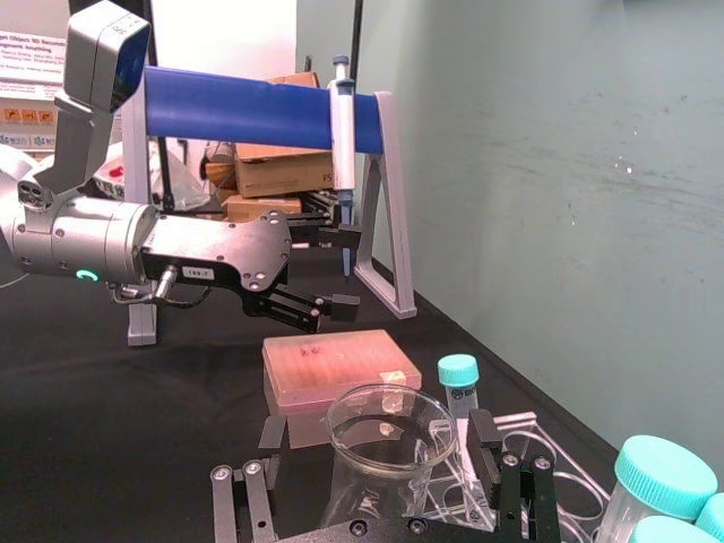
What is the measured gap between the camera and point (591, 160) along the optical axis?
79.4 cm

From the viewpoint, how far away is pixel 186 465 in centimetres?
31.3

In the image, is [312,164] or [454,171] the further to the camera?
[312,164]

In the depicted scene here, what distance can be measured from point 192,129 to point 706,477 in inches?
18.55

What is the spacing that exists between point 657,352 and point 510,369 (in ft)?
1.250

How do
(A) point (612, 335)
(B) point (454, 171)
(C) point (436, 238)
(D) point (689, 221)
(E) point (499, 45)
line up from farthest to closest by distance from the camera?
(C) point (436, 238)
(B) point (454, 171)
(E) point (499, 45)
(A) point (612, 335)
(D) point (689, 221)

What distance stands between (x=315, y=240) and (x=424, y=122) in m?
1.054

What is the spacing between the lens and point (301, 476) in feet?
1.031

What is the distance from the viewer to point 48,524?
0.262 meters

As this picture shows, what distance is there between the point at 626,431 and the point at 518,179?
20.87 inches

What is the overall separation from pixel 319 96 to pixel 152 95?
0.568 feet

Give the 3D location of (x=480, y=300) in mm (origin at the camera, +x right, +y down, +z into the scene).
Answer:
(300, 69, 1112)

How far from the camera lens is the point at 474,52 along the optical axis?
1.069 m

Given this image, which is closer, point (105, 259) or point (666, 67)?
point (105, 259)

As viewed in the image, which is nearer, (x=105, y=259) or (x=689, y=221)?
(x=105, y=259)

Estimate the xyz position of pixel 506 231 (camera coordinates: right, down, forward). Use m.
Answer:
(0.331, -0.094, 1.009)

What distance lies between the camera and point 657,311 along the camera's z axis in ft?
2.302

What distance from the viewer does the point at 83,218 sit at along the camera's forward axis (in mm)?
284

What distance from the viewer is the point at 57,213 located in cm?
28.1

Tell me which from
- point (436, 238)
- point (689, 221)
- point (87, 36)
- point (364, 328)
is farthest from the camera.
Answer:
point (436, 238)

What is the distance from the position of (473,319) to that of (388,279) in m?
0.514

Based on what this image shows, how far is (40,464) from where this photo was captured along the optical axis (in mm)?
302

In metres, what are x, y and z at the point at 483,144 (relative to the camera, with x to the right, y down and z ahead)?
(0.294, -0.307, 1.059)
